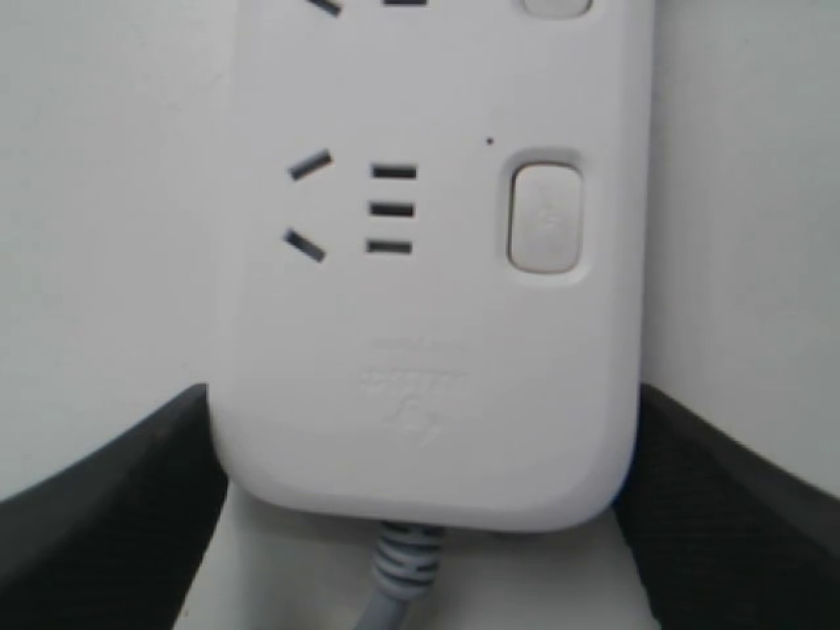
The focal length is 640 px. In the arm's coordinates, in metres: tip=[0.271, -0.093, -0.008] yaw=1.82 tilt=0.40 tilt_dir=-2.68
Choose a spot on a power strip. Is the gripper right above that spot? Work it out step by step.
Power strip: at (433, 330)
Spot straight below the gripper: (426, 458)
Gap right in the image ≈ 0.002 m
Gap up in the image ≈ 0.024 m
Image right, in the arm's axes = (cos(yaw), sin(yaw)) = (cos(1.82), sin(1.82)) = (-0.247, 0.969)
Image up, in the arm's axes = (-sin(yaw), cos(yaw)) = (-0.969, -0.247)
Move = gap right × image right + gap up × image up = 0.002 × (-0.247, 0.969) + 0.024 × (-0.969, -0.247) = (-0.024, -0.004) m
Target = tip + move = (0.271, -0.093) + (-0.024, -0.004) = (0.247, -0.097) m
Distance to move = √((-0.024)² + (-0.004)²) = 0.024 m
Lined up (within 0.02 m)? 0.024 ≥ 0.02, so no
